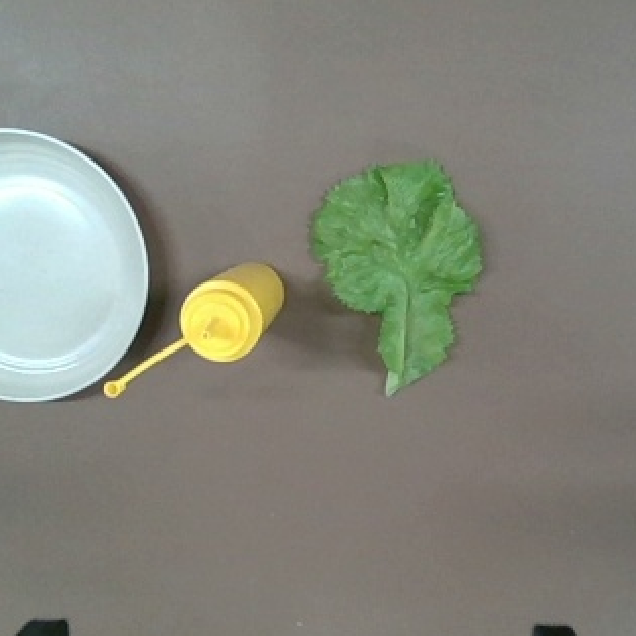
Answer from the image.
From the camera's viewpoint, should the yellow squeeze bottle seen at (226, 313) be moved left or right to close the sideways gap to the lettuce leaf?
right
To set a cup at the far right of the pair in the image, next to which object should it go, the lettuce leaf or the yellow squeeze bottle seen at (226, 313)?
the lettuce leaf
